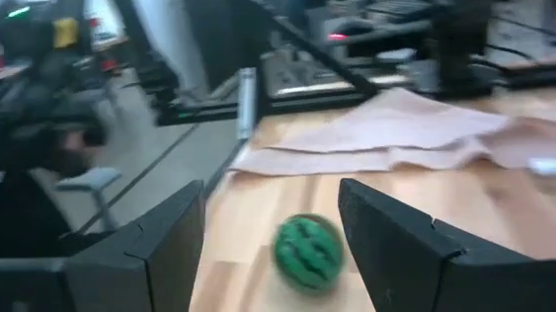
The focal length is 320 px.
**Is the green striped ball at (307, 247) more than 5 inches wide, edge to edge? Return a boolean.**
False

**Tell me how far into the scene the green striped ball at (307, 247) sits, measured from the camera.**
9.8 inches.

